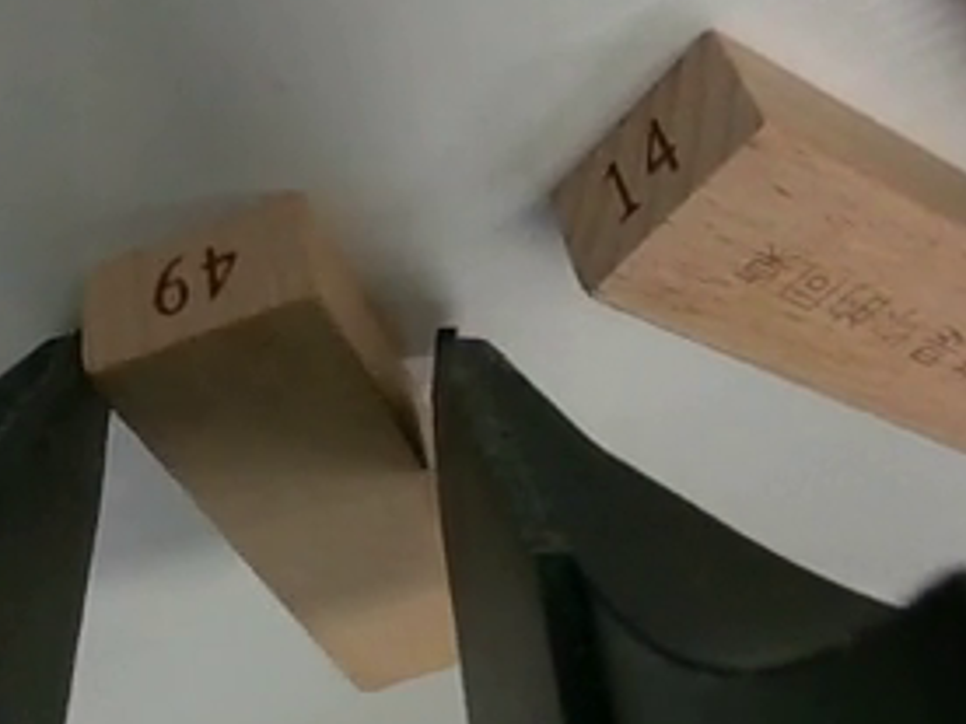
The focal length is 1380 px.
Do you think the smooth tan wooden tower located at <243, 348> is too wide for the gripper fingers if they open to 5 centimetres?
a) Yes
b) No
b
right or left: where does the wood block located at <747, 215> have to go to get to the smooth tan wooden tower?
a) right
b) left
b
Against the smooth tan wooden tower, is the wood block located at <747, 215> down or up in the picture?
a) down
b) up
b
